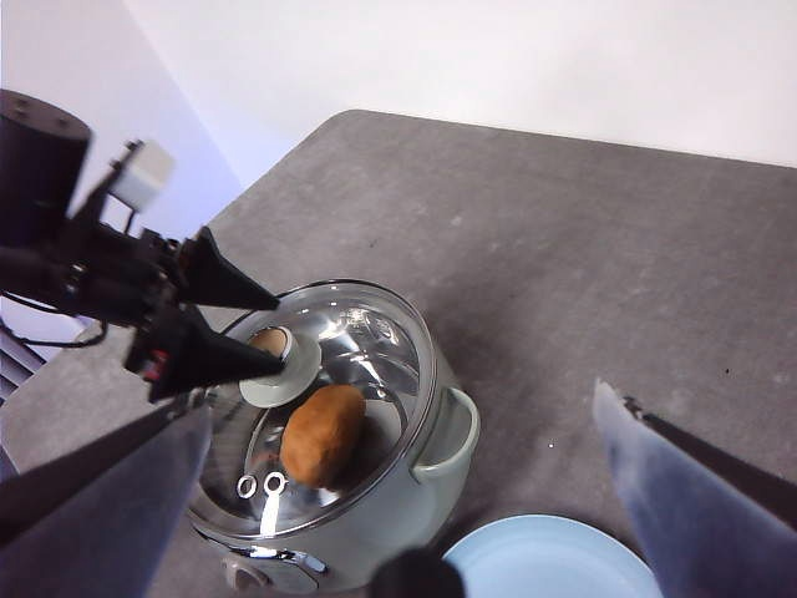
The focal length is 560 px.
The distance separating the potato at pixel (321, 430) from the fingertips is 359 millimetres.
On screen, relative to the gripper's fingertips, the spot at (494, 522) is lower.
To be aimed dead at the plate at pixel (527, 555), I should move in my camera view down.
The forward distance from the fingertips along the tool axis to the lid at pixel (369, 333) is 371 millimetres.
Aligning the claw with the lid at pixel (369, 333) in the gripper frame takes 37 millimetres to the left and 153 millimetres down.
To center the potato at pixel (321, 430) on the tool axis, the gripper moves 72 millimetres to the left and 204 millimetres down.
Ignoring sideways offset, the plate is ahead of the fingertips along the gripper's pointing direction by 226 millimetres.
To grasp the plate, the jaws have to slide right.
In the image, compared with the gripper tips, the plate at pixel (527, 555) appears lower.
